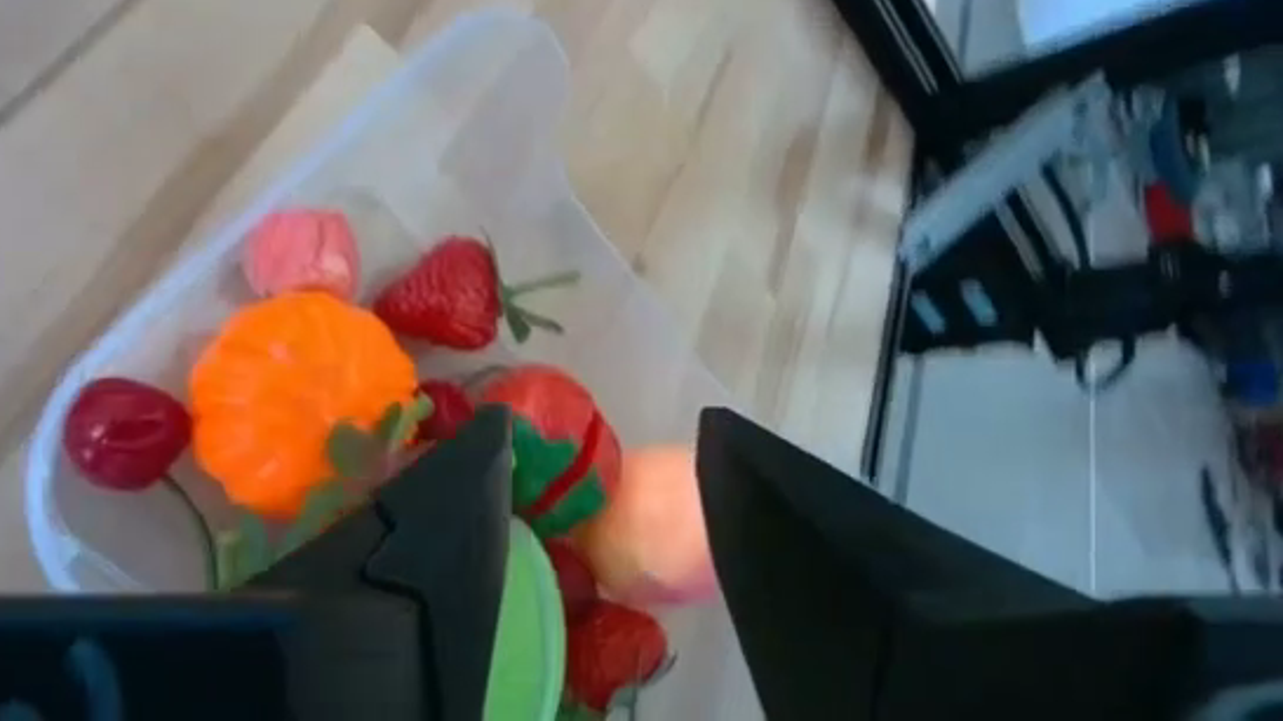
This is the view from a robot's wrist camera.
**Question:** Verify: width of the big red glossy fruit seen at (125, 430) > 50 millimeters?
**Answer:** no

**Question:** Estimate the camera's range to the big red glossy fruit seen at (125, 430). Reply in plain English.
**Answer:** 151 millimeters or so.

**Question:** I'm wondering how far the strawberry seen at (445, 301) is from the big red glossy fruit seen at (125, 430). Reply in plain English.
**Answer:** My estimate is 86 millimeters.

